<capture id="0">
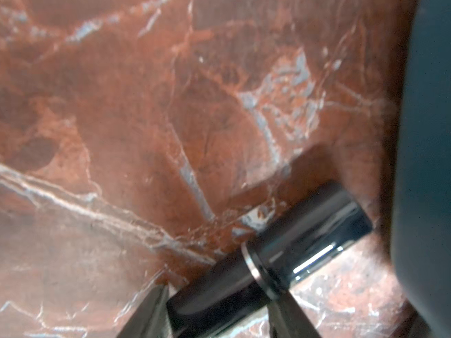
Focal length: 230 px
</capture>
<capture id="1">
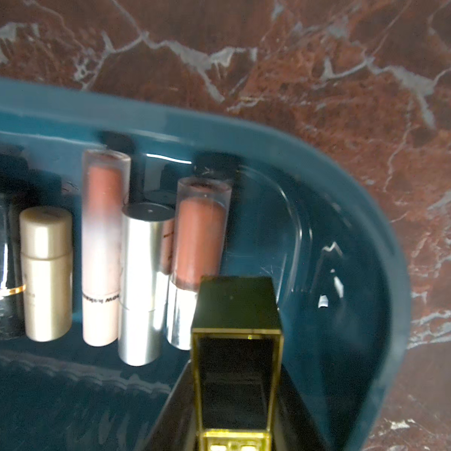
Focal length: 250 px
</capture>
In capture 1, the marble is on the right.
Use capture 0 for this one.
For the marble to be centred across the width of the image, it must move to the right.
